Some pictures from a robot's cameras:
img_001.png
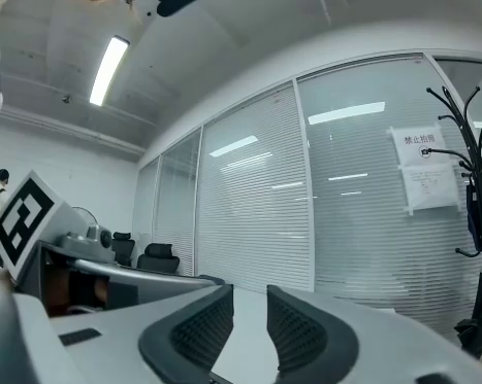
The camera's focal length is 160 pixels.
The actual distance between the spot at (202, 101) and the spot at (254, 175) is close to 1.49 m.
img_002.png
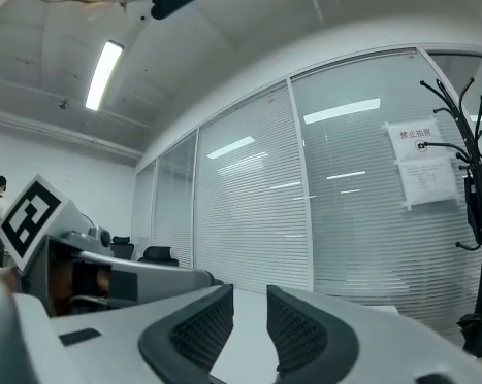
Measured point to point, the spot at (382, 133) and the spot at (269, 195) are 0.79 m apart.
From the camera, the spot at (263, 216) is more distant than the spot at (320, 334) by 0.97 m.
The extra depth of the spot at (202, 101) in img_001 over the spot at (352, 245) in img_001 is 1.27 m.
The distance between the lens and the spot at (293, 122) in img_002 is 1.02 m.
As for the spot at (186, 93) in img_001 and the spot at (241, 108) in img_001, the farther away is the spot at (186, 93) in img_001.
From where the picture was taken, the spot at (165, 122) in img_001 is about 2.68 m away.
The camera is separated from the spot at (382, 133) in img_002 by 0.65 m.
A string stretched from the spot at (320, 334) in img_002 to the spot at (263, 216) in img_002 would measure 0.98 m.
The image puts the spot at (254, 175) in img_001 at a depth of 1.16 m.
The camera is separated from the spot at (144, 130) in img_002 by 3.32 m.
